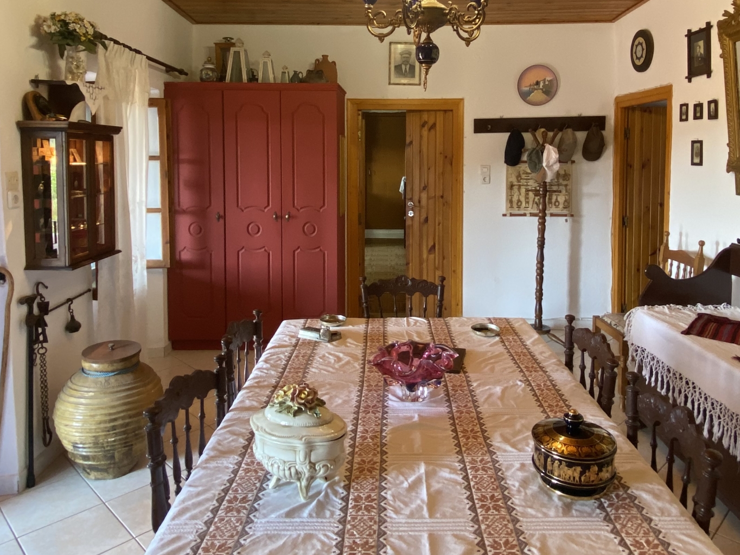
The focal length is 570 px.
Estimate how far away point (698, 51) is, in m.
3.46
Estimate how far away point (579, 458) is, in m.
1.29
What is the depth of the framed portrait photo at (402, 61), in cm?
474.6
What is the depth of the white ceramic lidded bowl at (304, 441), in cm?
133.3
